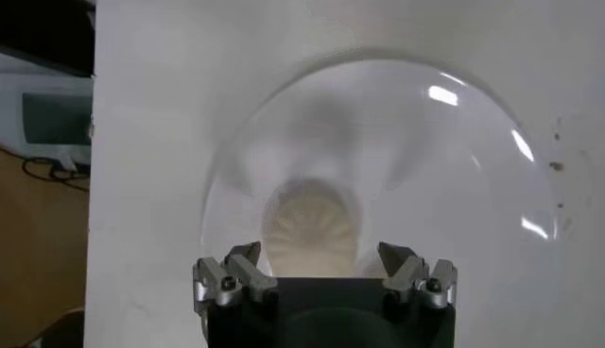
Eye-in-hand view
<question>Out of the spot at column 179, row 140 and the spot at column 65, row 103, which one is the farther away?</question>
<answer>spot at column 65, row 103</answer>
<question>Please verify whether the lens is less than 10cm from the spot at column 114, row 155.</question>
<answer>no</answer>
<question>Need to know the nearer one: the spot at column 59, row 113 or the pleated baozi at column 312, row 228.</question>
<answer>pleated baozi at column 312, row 228</answer>
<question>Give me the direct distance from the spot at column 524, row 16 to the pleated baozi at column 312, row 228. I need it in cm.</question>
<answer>29.6</answer>
